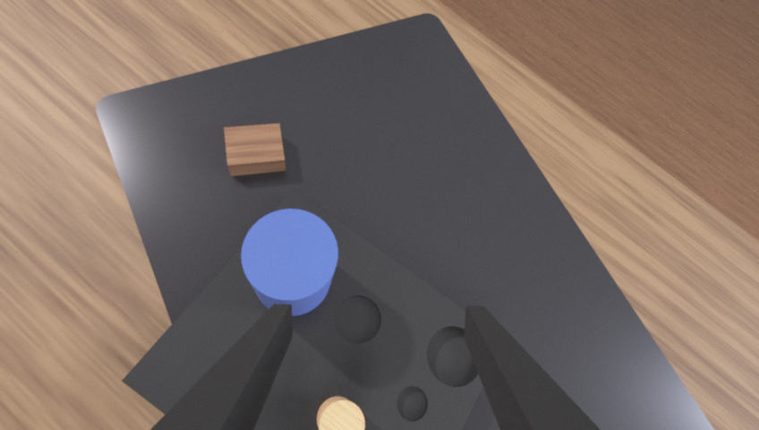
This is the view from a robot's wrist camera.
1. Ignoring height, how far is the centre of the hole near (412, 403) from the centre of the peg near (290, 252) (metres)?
0.12
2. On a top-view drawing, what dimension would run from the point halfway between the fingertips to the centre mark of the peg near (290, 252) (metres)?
0.06
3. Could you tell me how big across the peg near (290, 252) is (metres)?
0.05
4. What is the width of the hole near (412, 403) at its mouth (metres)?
0.02
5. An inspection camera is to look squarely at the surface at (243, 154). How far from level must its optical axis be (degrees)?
90
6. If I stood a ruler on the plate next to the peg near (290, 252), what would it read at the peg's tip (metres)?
0.07
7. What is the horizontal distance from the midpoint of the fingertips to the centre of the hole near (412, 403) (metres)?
0.06
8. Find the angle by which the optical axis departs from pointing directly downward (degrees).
24
